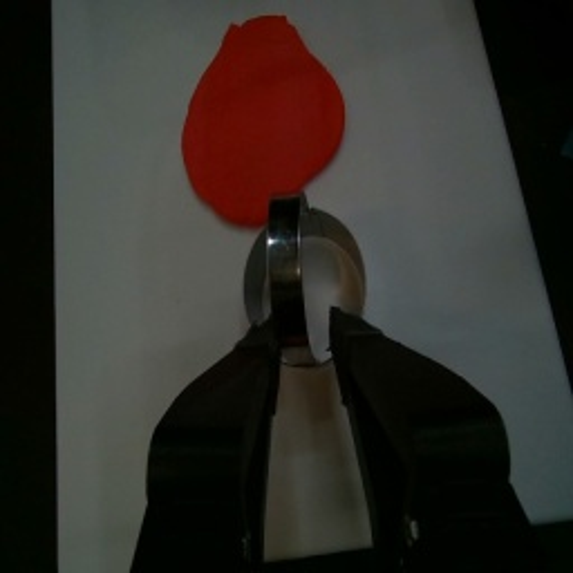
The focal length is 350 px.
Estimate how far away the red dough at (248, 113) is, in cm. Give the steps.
Physical size ≈ 8.7 cm
Edges: (207, 72), (311, 176)
Size in the image = √((311 − 207)² + (176 − 72)²) = 147 px
Depth = focal length × physical size / size in the image = 350 × 8.7 / 147 = 20.7 cm
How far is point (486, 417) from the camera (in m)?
0.072
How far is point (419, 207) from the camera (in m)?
0.192
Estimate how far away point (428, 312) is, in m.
0.182
